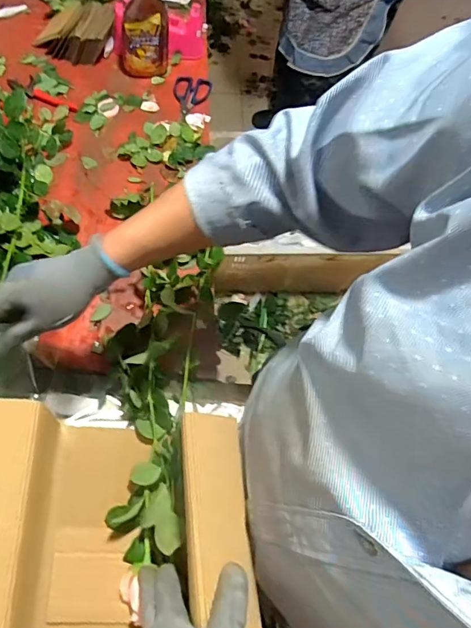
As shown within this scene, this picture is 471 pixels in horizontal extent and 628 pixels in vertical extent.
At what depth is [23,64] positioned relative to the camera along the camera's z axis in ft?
2.686

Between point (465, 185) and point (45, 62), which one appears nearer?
point (465, 185)

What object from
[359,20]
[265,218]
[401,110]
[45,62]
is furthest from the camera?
[359,20]

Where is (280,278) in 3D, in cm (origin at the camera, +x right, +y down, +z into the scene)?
(13.3, -14.2, 158.2)

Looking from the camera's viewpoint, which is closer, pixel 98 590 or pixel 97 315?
pixel 98 590

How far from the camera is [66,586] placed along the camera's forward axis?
1.670 ft

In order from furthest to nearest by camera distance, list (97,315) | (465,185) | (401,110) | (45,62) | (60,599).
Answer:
(45,62) > (97,315) > (60,599) > (401,110) > (465,185)

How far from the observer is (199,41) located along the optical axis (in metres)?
0.921

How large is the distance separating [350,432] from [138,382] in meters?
0.320

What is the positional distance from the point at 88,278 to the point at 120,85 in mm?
653

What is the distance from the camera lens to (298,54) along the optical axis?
141.8cm

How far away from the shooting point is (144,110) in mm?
832

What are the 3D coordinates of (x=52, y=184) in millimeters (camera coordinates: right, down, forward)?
(-334, -233, 717)

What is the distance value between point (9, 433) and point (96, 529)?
188mm

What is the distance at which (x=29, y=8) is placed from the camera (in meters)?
0.904

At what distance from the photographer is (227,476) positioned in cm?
47.3

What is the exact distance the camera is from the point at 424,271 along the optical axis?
245 mm

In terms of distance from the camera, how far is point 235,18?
235.7 cm

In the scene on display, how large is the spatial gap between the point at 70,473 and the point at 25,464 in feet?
0.484

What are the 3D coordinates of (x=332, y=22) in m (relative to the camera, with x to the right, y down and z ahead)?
(0.303, -0.924, 1.311)

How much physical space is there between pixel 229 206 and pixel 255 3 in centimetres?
255.0

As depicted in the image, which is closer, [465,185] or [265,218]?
[465,185]
